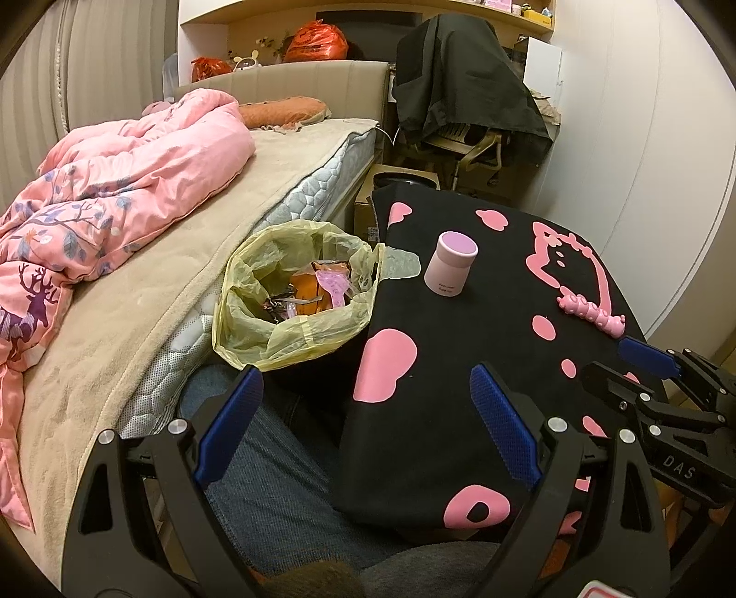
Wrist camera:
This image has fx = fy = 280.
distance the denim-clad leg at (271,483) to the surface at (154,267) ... 0.353 metres.
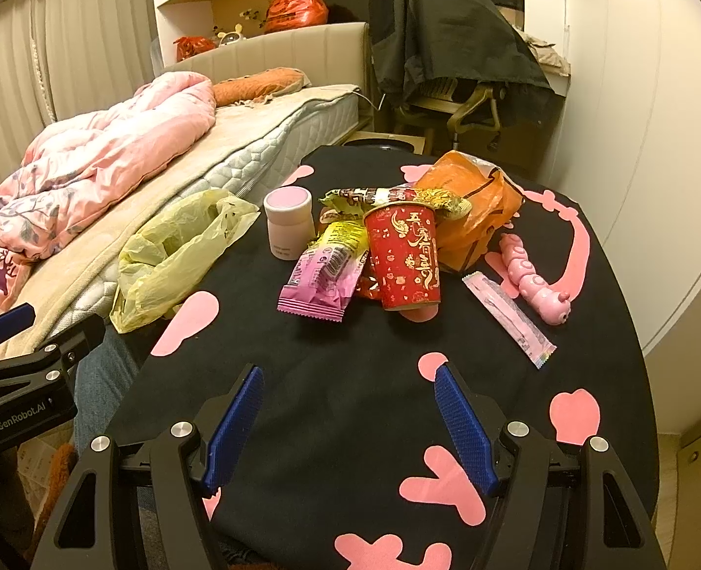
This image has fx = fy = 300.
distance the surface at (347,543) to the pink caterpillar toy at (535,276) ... 0.304 metres.
